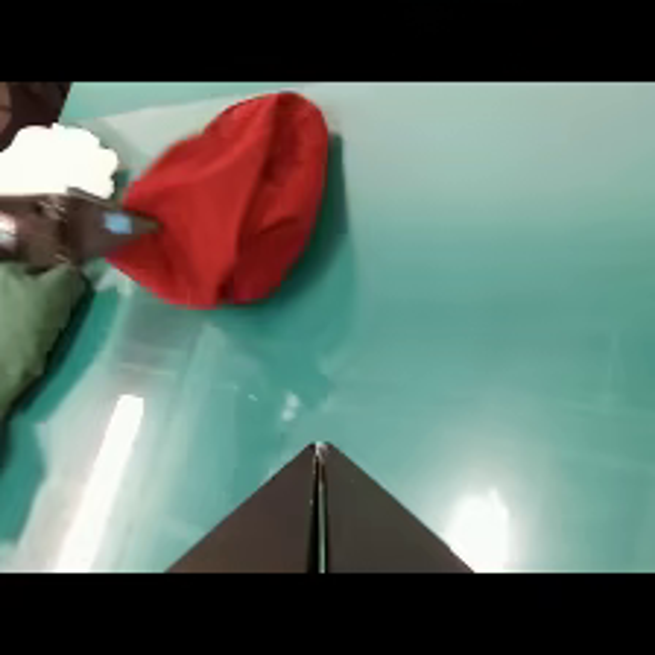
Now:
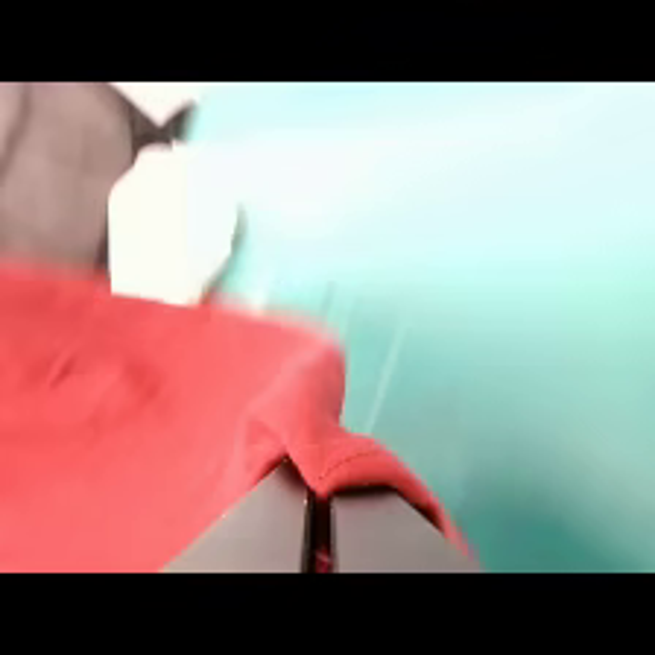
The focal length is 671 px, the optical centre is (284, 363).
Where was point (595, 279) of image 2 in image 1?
[442, 227]
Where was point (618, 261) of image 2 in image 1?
[462, 211]
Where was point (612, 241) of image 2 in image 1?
[458, 192]
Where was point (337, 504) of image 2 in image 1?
on the gripper
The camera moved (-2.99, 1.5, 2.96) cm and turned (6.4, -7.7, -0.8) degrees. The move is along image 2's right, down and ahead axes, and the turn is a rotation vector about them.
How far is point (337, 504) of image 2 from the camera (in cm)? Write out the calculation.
Match in image 1: it moves with the camera, so can't triangulate
Estimated depth ≈ 13.3 cm
